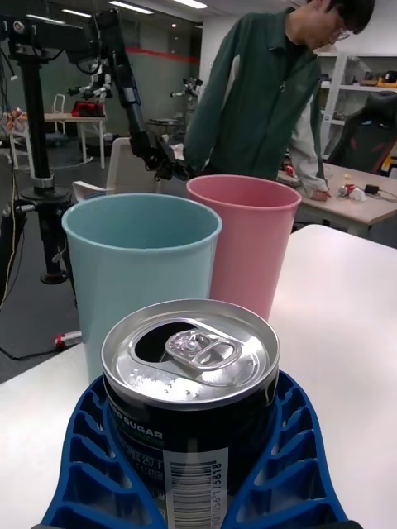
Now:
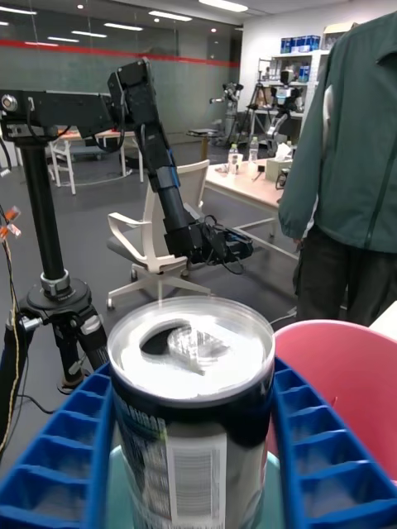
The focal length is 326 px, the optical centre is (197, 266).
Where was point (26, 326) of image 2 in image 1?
[23, 209]
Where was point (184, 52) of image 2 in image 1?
[145, 45]
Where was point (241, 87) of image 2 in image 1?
[201, 82]
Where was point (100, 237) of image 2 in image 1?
hidden
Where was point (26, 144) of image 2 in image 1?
[27, 62]
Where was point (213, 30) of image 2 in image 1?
[174, 25]
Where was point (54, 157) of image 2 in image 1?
[12, 143]
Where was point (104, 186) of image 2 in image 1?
[65, 171]
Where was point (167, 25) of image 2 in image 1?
[128, 17]
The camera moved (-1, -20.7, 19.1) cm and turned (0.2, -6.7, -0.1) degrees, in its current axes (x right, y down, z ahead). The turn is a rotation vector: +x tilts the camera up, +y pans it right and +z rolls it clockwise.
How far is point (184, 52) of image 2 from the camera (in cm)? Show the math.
Same point in image 1: (145, 45)
Lens distortion: small
Without the rotation = (145, 45) rotated by (-0.2, 6.7, 0.1) degrees = (184, 49)
Shift in y = 49 - 52 = -3 px, too small to triangulate
Estimated depth ≈ 660.8 cm
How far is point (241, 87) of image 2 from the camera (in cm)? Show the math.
Same point in image 1: (201, 82)
Lens distortion: small
Without the rotation = (201, 82) rotated by (-0.2, 6.7, 0.1) degrees = (240, 82)
Shift in y = 82 - 87 = -5 px, too small to triangulate
Estimated depth ≈ 657.4 cm
